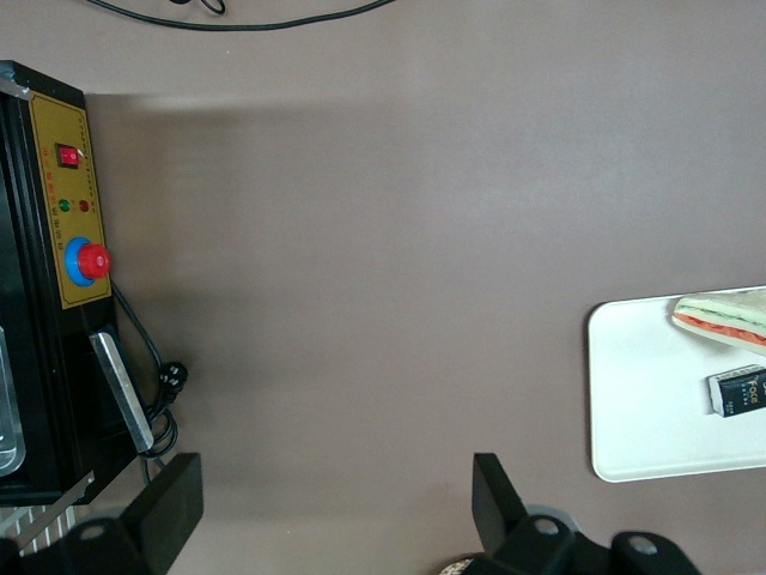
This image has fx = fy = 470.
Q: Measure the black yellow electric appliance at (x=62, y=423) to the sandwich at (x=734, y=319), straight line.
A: 72.6 cm.
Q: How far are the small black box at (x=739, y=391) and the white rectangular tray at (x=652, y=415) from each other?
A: 10.5 cm.
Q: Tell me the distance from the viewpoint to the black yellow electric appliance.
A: 44.6 cm.
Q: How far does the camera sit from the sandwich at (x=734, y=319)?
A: 53.2 cm.
